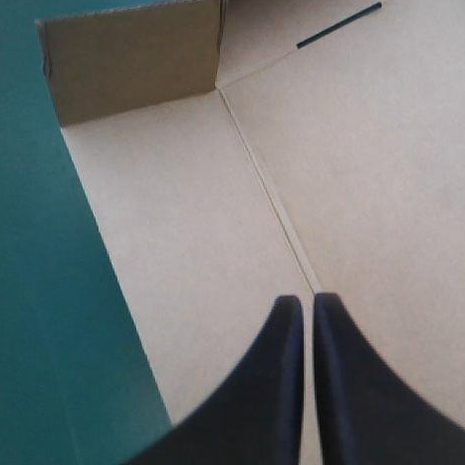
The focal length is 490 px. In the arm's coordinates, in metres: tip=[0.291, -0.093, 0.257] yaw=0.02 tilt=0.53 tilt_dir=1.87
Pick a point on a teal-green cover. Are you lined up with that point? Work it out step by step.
Teal-green cover: pixel (75, 399)
Spot straight below the gripper: (356, 294)
Gap right in the image ≈ -0.185 m
Gap up in the image ≈ -0.062 m
Image right, in the arm's axes = (cos(yaw), sin(yaw)) = (cos(0.02), sin(0.02)) = (1.000, 0.020)
Image up, in the arm's axes = (-sin(yaw), cos(yaw)) = (-0.020, 1.000)
Move = gap right * image right + gap up * image up = -0.185 * (1.000, 0.020) + (-0.062) * (-0.020, 1.000) = (-0.184, -0.066) m
Target = tip + move = (0.291, -0.093) + (-0.184, -0.066) = (0.107, -0.159) m
Length of the move = sqrt((-0.184)^2 + (-0.066)^2) = 0.195 m
Lined up (within 0.02 m)? 0.195 >= 0.02, so no
